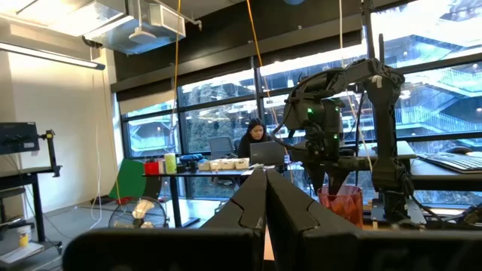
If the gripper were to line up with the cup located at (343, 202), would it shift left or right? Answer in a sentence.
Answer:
Horizontally, the cup located at (343, 202) is offset from the gripper to the right.
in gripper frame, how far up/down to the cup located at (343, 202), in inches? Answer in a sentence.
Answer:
The gripper's vertical error to the cup located at (343, 202), expressed in its own frame, is 9.4 inches down.
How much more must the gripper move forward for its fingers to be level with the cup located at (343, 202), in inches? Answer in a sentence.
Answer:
The forward distance from the fingertips along the approach axis to the cup located at (343, 202) is 12.8 inches.
